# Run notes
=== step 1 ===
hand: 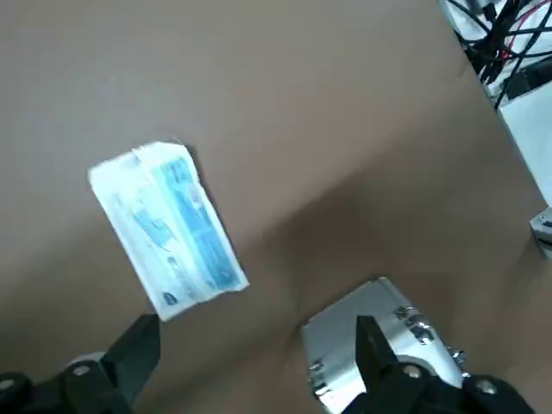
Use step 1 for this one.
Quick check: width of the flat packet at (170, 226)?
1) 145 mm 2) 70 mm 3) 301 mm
1
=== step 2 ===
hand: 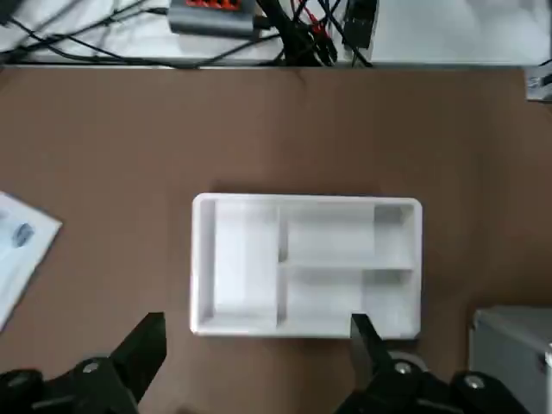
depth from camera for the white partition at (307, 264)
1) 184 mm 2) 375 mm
2
